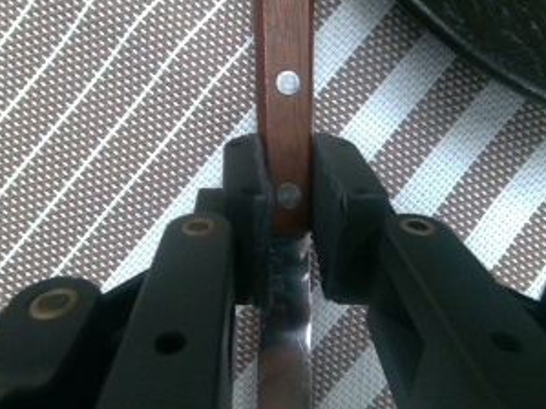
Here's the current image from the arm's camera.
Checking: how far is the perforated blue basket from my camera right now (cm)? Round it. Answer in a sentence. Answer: I can't find the perforated blue basket in this picture.
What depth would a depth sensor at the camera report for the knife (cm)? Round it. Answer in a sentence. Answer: The camera is 9 centimeters from the knife.
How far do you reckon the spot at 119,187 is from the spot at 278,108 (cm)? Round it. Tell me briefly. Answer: Around 5 centimeters, point to point.
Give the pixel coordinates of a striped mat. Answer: 37,125
